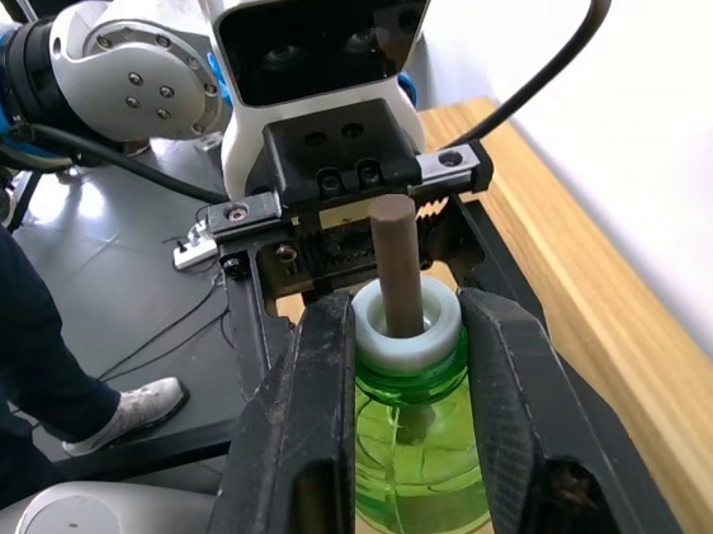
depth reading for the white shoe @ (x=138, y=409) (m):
1.086
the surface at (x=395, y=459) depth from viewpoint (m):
0.103
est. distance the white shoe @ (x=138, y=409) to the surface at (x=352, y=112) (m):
1.118
